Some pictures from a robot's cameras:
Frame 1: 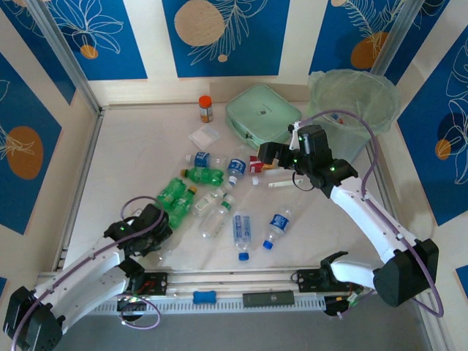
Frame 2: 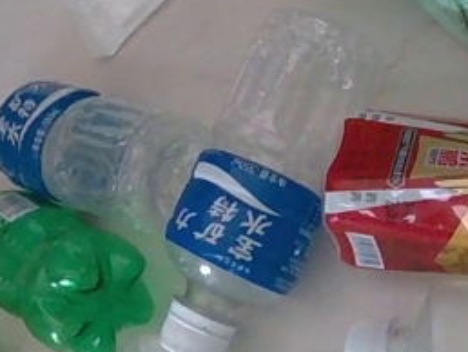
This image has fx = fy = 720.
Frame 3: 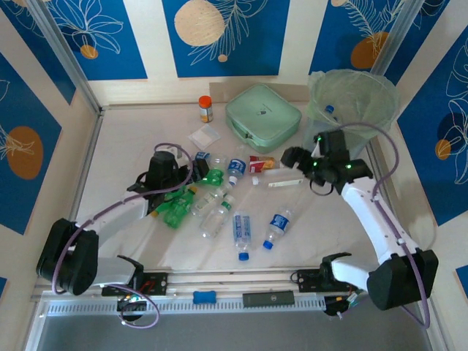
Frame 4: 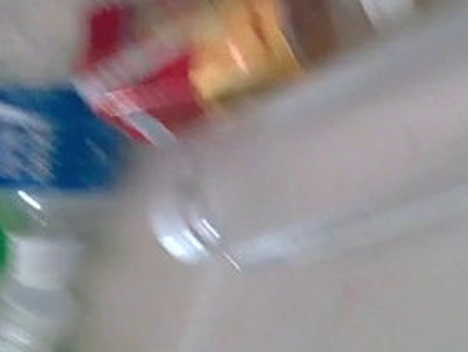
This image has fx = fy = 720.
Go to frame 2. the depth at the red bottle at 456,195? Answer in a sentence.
The camera sees the red bottle at 456,195 at a depth of 10.1 inches.
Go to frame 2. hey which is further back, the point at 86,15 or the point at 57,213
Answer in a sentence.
Of the pair the point at 86,15 and the point at 57,213, the one farther out is the point at 86,15.
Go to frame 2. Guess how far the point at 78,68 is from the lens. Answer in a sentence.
The photo places the point at 78,68 at a depth of 17.9 inches.
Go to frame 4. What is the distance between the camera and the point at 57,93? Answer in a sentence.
Looking through the camera, the point at 57,93 is about 11.7 inches away.
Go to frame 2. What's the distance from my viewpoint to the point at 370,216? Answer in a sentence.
The distance between the camera and the point at 370,216 comes out to 10.7 inches.
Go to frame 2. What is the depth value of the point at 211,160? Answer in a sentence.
The distance between the camera and the point at 211,160 comes out to 12.2 inches.
